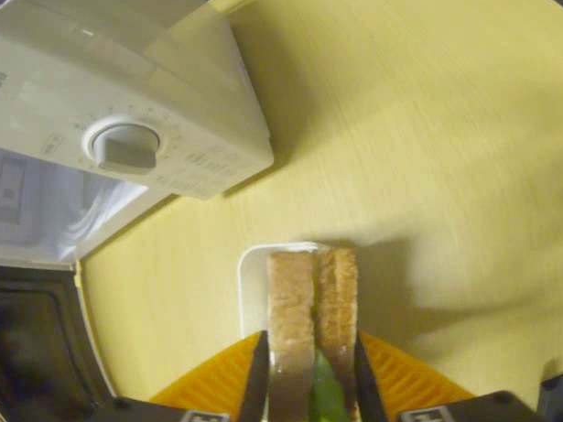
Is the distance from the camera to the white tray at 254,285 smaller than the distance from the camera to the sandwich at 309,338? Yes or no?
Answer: No.
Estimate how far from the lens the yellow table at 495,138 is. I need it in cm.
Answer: It's roughly 18.2 centimeters from the lens.
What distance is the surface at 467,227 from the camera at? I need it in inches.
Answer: I'd estimate 7.3 inches.
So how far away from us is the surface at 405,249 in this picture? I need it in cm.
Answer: Maybe 20.5 centimeters.
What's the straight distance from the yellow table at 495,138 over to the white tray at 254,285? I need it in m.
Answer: Roughly 0.234 meters.
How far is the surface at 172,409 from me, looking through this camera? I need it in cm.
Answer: About 6.5 centimeters from the camera.
